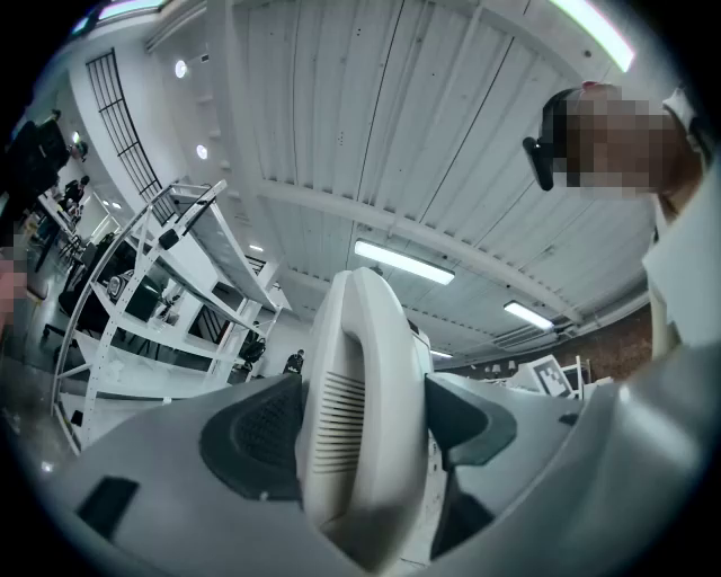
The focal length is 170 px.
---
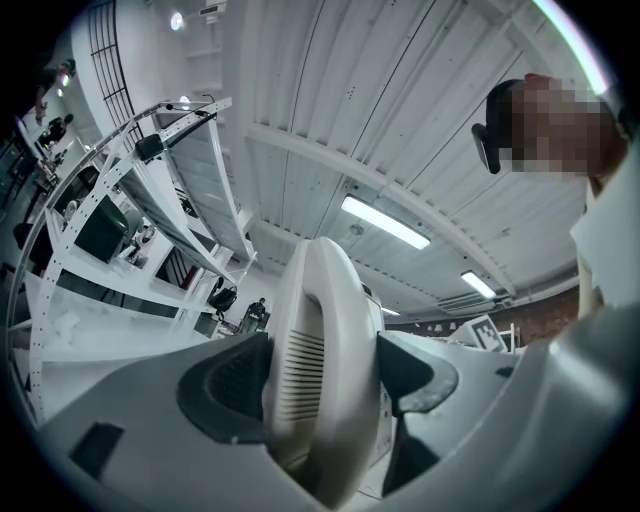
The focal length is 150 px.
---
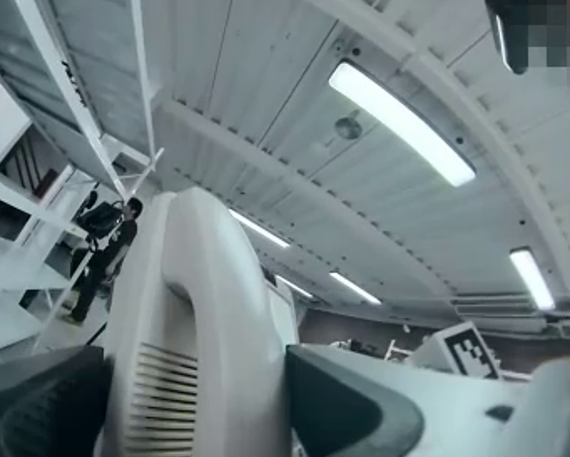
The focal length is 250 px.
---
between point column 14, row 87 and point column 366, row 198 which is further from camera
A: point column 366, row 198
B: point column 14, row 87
A
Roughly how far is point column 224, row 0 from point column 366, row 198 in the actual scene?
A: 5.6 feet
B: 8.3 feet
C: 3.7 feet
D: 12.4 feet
B
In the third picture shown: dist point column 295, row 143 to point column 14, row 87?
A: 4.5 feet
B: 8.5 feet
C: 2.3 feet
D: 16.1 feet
B
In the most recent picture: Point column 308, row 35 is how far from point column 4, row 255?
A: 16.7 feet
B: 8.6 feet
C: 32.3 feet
B
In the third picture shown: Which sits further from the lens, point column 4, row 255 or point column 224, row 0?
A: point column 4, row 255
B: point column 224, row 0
B
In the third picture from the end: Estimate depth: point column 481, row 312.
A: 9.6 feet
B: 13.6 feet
A
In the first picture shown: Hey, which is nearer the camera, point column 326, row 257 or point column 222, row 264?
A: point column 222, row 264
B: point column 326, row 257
A
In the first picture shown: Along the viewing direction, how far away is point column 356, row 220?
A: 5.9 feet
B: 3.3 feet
A
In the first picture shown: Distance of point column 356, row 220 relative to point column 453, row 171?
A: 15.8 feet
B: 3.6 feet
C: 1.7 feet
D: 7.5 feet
B
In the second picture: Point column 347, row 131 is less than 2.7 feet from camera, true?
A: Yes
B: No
B
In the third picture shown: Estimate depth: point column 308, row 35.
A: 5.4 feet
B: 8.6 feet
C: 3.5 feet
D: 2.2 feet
A
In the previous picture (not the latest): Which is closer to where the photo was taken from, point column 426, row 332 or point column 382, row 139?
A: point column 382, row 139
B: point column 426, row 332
A
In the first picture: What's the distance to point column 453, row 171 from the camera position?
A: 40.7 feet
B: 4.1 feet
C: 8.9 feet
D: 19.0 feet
B
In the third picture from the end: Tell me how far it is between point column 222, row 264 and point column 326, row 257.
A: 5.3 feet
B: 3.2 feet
A
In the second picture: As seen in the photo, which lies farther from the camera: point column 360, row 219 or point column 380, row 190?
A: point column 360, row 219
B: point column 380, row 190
A
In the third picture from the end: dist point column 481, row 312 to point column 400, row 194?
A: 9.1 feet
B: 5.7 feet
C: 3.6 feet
A
